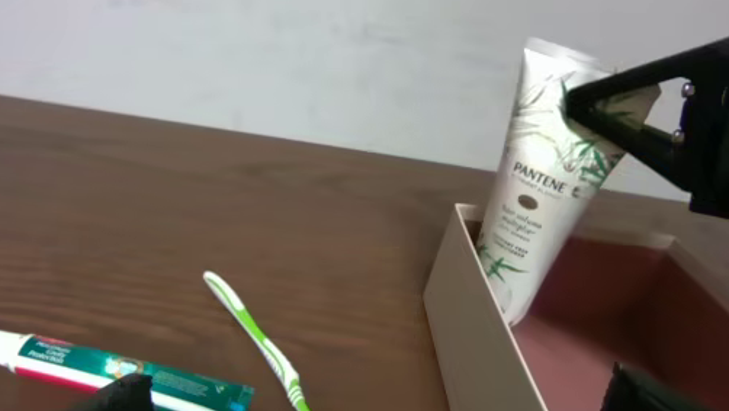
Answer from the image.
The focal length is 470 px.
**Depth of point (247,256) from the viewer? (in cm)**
around 38.9 cm

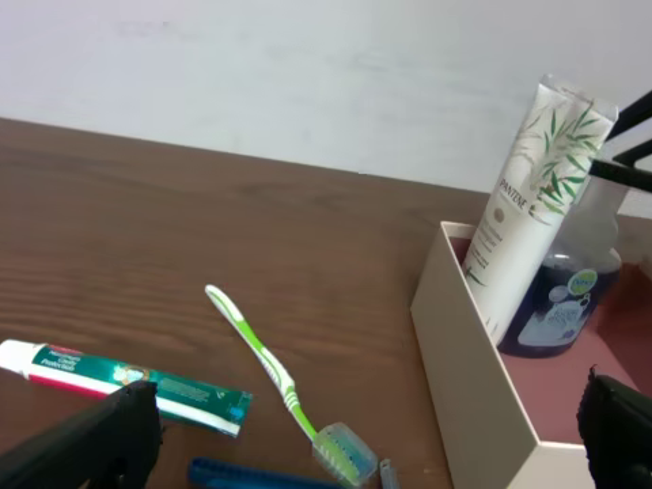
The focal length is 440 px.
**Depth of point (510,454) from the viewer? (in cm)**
around 20.0 cm

